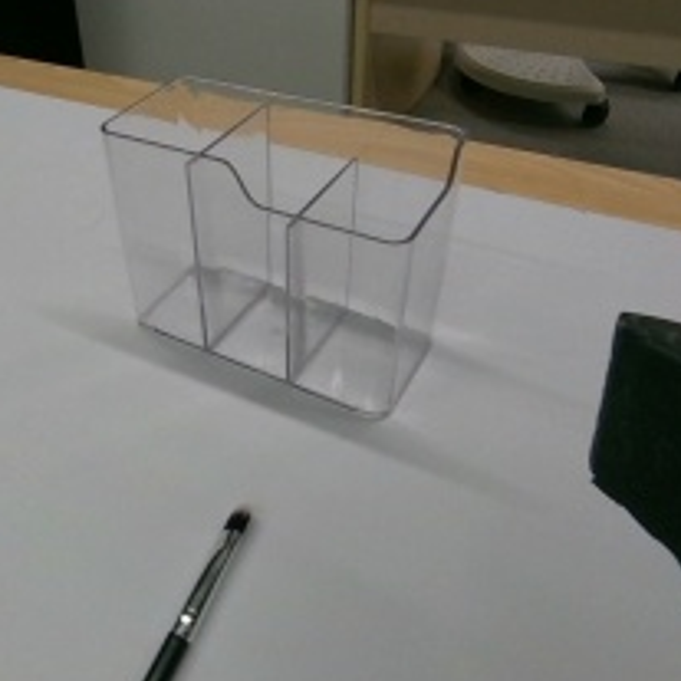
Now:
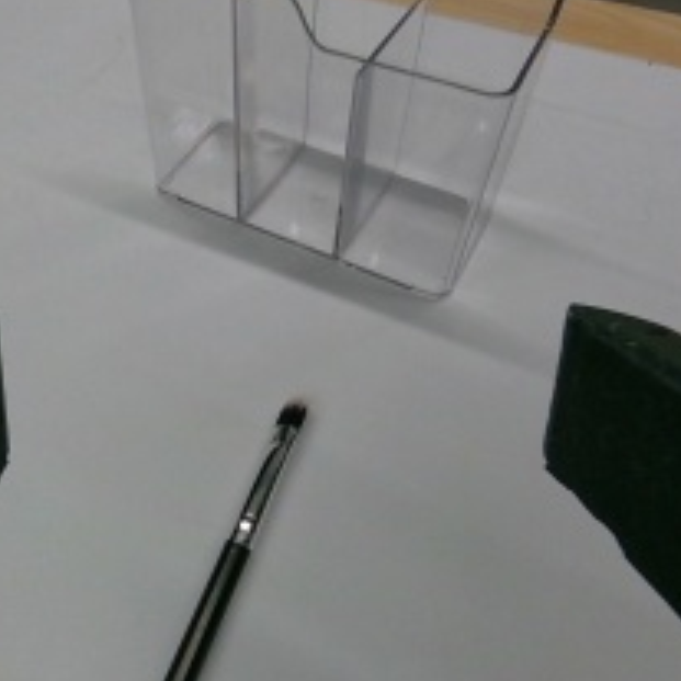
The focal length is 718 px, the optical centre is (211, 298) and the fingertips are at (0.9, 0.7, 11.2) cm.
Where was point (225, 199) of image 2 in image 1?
[195, 330]
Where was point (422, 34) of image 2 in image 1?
[356, 191]
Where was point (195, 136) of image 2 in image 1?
[174, 277]
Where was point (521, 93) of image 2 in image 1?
[422, 241]
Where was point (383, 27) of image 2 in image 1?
[313, 188]
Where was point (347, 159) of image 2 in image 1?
[288, 296]
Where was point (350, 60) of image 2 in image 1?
[280, 216]
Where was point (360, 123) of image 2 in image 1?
[297, 266]
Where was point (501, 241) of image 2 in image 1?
[439, 368]
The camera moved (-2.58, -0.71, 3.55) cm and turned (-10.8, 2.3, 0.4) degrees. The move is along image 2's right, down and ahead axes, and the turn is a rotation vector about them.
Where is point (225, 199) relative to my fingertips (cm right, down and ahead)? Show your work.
Same point in image 1: (195, 330)
Lens distortion: small
With the camera's turn undone = (195, 330) rotated by (10.8, -2.3, -0.4) degrees = (165, 194)
Shift in x = 165 - 225 = -60 px
Pixels from centre = 165 - 211 = -46 px
Depth = (focal length × move right - pixels from centre × move ahead) / shift = (718 × (-2.58) - (-46) × 3.55) / (-60) = (-1852.44 - (-163.3)) / (-60) = -1689.14 / (-60) = 28.2 cm
Right of the camera = (x - centre x) × depth / focal length = (225 - 211) × 28.2 / 718 = 0.5 cm
Down from the camera = (y - centre y) × depth / focal length = (199 - 298) × 28.2 / 718 = -3.9 cm
From the fingertips = (right, down, depth) - fingertips = (0.5, -3.9, 28.2) - (0.9, 0.7, 11.2) = (-0.4, -4.6, 17.0) cm
Between the fingers? no
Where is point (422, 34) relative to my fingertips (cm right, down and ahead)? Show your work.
Same point in image 1: (356, 191)
Lens distortion: small
With the camera's turn undone = (356, 191) rotated by (10.8, -2.3, -0.4) degrees = (331, 47)
Shift in x = 331 - 422 = -91 px
Pixels from centre = 331 - 211 = 120 px
Depth = (focal length × move right - pixels from centre × move ahead) / shift = (718 × (-2.58) - 120 × 3.55) / (-91) = (-1852.44 - 426) / (-91) = -2278.44 / (-91) = 25.0 cm
Right of the camera = (x - centre x) × depth / focal length = (422 - 211) × 25.0 / 718 = 7.3 cm
Down from the camera = (y - centre y) × depth / focal length = (34 - 298) × 25.0 / 718 = -9.2 cm
From the fingertips = (right, down, depth) - fingertips = (7.3, -9.2, 25.0) - (0.9, 0.7, 11.2) = (6.4, -9.9, 13.8) cm
Between the fingers? no
